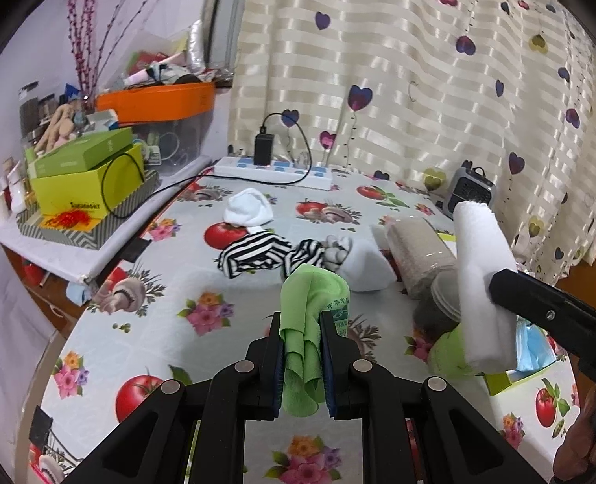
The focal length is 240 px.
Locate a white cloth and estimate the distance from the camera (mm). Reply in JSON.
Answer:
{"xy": [367, 267], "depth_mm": 265}

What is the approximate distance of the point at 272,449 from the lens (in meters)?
0.14

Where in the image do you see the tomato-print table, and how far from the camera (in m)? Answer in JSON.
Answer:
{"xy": [172, 336], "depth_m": 0.201}

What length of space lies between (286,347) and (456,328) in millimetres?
183

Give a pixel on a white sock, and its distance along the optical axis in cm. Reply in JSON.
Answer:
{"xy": [249, 212], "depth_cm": 33.7}

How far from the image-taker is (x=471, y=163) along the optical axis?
0.53m

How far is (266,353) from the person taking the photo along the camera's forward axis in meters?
0.08

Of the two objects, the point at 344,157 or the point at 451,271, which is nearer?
the point at 451,271

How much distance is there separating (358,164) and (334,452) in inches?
23.99

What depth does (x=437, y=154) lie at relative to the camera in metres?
0.54

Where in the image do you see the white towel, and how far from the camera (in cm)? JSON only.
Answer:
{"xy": [483, 281], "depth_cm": 9.5}

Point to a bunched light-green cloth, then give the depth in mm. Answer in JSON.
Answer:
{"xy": [312, 291], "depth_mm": 123}

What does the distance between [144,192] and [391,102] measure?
560 mm

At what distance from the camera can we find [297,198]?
0.46m

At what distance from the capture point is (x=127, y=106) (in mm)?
362

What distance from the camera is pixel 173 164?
49.5 cm

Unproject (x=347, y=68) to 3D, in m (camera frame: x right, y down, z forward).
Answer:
(0.111, -0.400, 0.442)

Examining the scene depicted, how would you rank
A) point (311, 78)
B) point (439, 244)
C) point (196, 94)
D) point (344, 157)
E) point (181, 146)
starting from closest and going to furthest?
point (439, 244)
point (196, 94)
point (311, 78)
point (181, 146)
point (344, 157)

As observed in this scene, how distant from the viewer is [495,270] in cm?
9.5

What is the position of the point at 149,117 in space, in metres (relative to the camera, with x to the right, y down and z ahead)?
(-0.305, -0.262, 0.384)

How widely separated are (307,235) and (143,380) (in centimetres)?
28.7

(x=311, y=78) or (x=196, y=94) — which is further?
(x=311, y=78)

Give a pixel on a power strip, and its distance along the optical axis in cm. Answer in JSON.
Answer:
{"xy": [274, 171], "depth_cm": 48.9}
